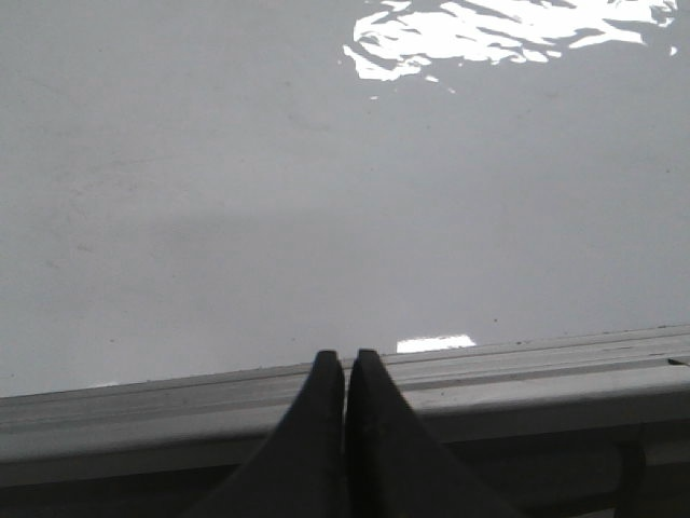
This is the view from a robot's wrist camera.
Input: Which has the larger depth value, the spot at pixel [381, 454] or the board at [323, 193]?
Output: board at [323, 193]
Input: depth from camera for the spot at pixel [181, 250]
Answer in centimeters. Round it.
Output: 18
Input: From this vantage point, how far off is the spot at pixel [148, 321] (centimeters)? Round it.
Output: 18
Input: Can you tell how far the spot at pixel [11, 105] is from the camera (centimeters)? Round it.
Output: 19
